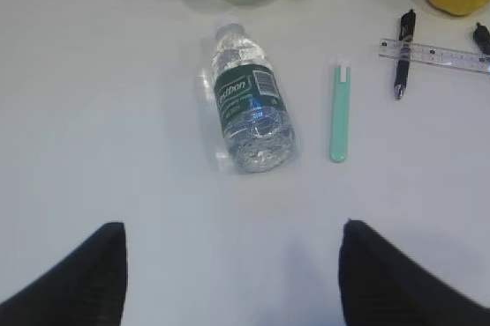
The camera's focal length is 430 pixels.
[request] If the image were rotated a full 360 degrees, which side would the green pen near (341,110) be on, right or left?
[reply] Right
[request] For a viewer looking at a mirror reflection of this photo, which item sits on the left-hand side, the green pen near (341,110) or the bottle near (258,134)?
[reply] The green pen
